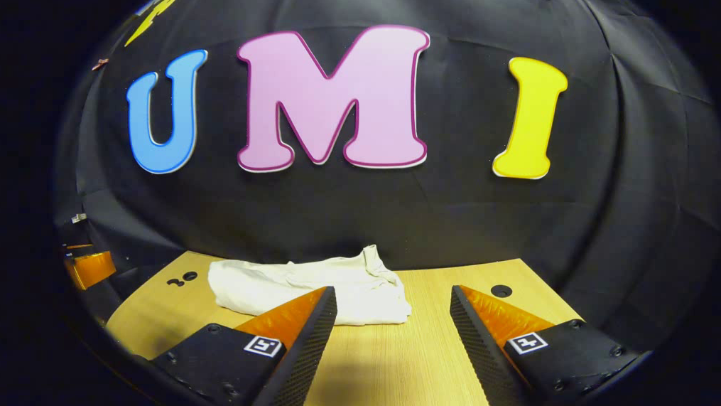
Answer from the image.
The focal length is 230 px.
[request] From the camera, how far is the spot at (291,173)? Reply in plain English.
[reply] The camera sees the spot at (291,173) at a depth of 0.432 meters.
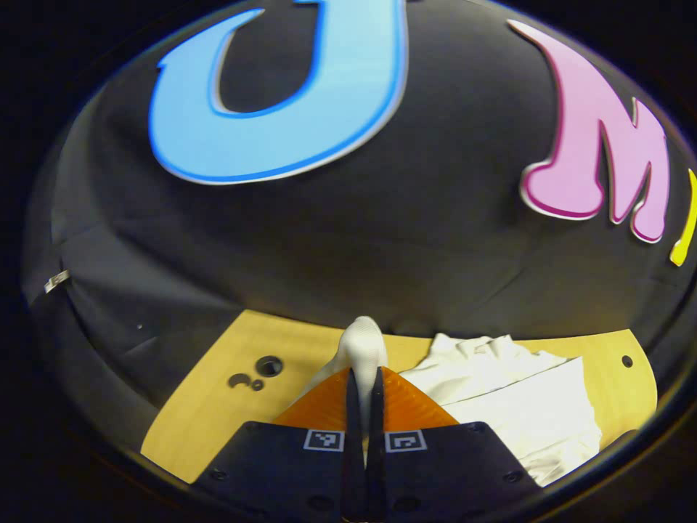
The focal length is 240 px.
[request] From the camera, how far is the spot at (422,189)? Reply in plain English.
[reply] The camera sees the spot at (422,189) at a depth of 0.199 meters.
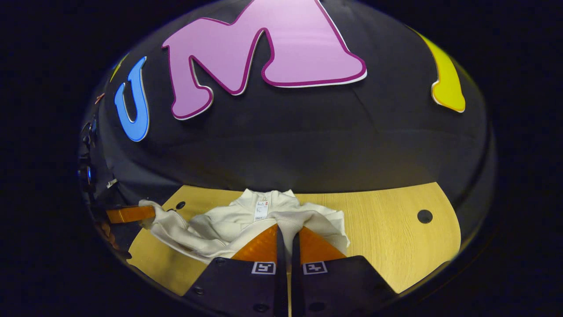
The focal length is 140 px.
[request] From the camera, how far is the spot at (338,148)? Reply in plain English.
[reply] The camera sees the spot at (338,148) at a depth of 0.264 meters.
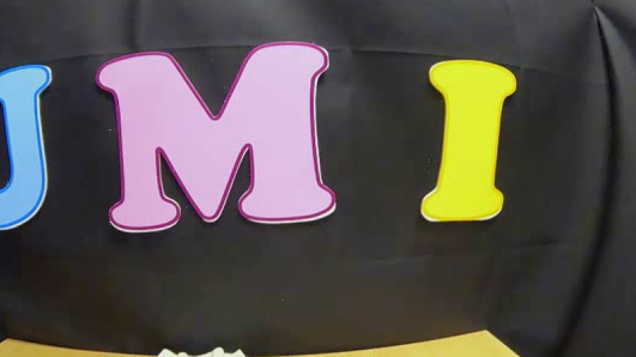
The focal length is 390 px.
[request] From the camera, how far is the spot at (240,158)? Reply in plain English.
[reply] The camera sees the spot at (240,158) at a depth of 0.571 meters.
